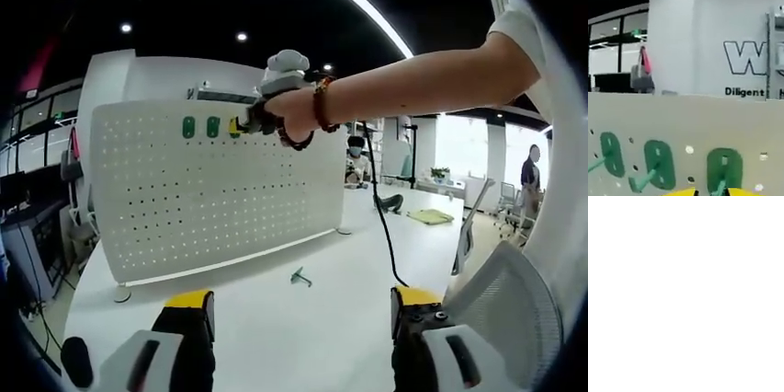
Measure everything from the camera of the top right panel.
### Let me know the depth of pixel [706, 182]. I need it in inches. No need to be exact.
5in

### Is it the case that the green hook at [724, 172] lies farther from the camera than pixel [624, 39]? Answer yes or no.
No

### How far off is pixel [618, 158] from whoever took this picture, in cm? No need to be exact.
16cm

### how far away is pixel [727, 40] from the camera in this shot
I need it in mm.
2436mm

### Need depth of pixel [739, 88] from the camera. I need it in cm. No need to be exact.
245cm

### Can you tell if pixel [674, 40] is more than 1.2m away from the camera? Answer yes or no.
Yes

